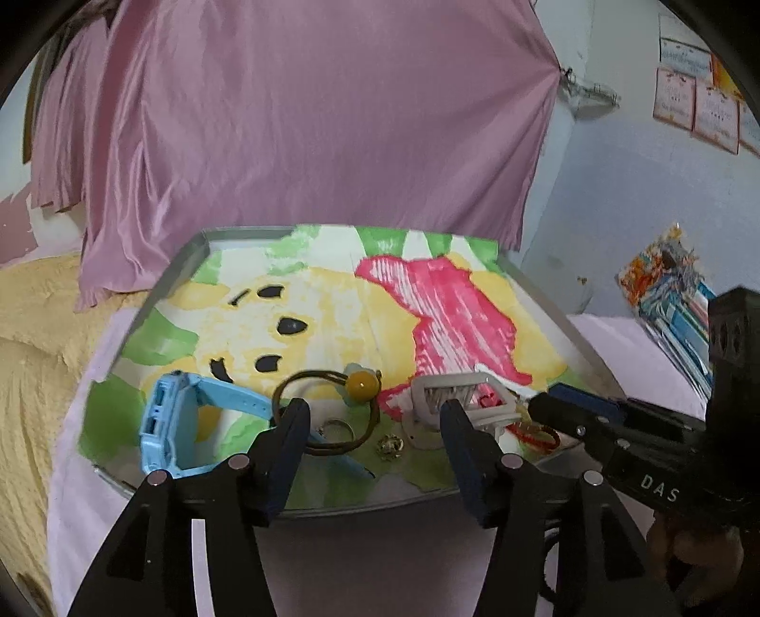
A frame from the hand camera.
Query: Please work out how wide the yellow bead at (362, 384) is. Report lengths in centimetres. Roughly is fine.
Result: Roughly 2 centimetres.
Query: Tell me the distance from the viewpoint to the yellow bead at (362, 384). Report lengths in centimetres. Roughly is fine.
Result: The camera is 15 centimetres from the yellow bead at (362, 384).
